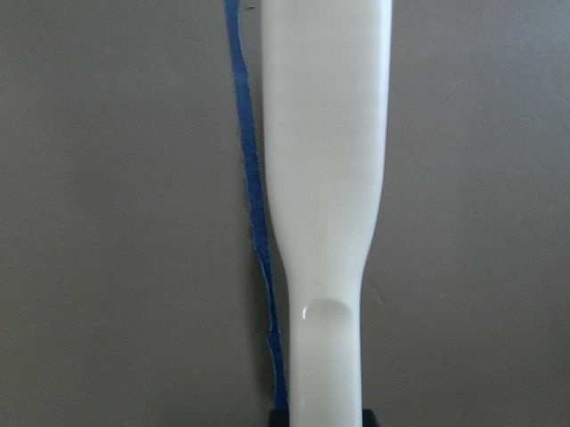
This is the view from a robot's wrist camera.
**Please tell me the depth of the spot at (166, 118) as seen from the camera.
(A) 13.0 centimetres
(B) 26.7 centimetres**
(B)

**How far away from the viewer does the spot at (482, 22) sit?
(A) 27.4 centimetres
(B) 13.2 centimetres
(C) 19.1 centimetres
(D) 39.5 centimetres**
(A)

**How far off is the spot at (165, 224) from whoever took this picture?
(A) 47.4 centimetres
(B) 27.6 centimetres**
(B)

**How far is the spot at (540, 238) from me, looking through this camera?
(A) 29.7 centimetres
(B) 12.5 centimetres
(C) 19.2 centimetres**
(A)

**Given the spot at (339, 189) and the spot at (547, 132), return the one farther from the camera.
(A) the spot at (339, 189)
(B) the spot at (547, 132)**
(B)

